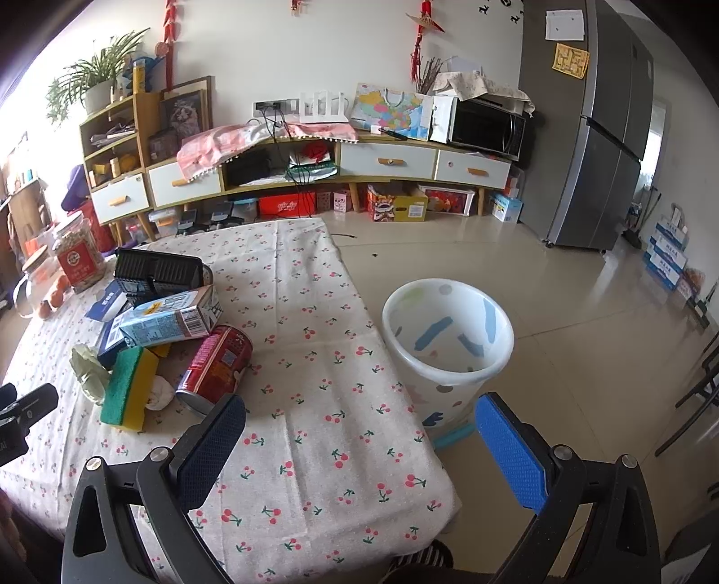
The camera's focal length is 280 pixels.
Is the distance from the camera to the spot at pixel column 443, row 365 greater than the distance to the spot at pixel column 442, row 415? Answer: Yep.
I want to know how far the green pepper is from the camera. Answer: Not in the image.
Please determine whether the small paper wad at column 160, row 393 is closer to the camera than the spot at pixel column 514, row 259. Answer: Yep.
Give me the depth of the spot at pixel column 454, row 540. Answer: Around 0.379 meters.
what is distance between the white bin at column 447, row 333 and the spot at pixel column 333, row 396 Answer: Around 0.295 meters.
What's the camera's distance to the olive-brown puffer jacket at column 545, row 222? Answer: Not visible.
